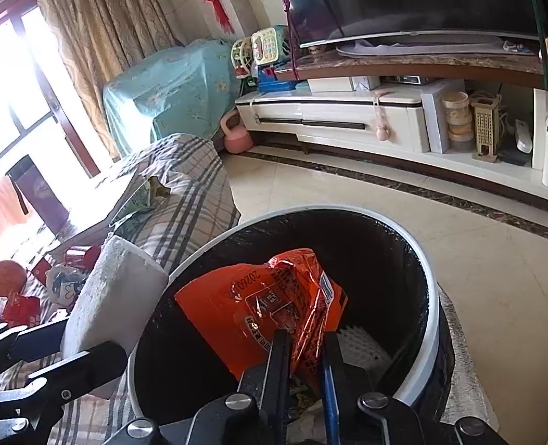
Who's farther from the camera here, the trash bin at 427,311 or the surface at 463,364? the surface at 463,364
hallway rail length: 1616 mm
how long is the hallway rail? 1616 mm
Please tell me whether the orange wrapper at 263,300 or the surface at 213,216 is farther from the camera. the surface at 213,216
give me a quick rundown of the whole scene A black gripper is over a round bin with a dark inside and a pale rim, with a crumpled orange-red wrapper at its fingertips. On the left is a table with a checked cloth and a clutter of small items, including some red ones. Behind are a beige floor, a low white cabinet with a dark-topped shelf, a teal-covered object and a curtain.
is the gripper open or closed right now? Mostly closed, fingers close together
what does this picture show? A robot-style gripper with a crumpled orange-red wrapper over a round bin, next to a cluttered table in a living space.
